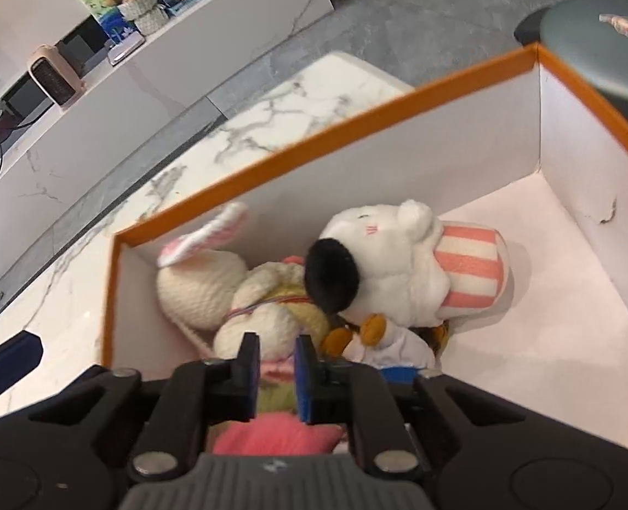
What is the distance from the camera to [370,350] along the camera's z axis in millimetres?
212

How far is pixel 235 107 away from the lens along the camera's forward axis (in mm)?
1284

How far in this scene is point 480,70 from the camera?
0.662 feet

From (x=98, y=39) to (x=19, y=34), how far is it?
13.12 inches

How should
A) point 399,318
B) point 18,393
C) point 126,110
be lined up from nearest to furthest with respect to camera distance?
1. point 399,318
2. point 18,393
3. point 126,110

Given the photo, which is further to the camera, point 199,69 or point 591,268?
point 199,69

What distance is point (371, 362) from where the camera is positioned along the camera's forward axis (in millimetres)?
209

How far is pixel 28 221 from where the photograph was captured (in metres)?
1.31

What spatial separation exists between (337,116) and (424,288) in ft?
0.84

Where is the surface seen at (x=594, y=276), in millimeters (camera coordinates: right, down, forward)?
(186, 15, 225)

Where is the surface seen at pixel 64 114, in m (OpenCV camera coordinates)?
(-0.844, -0.483, 1.162)

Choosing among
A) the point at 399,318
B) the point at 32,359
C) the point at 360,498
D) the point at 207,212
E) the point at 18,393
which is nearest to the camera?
the point at 360,498

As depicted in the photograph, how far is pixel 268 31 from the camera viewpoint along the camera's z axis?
135.7 centimetres

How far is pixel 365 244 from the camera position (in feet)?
0.66

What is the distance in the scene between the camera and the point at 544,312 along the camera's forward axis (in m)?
0.23

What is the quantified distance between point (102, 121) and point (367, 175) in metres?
1.34

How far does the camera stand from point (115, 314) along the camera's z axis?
21.5 cm

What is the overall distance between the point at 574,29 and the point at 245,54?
1.26m

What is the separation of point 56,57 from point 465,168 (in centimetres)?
141.3

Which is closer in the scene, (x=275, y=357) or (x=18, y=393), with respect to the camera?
(x=275, y=357)

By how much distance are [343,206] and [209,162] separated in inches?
9.52

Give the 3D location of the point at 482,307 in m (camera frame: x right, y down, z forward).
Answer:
(0.095, 0.030, 0.217)

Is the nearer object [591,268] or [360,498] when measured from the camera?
[360,498]
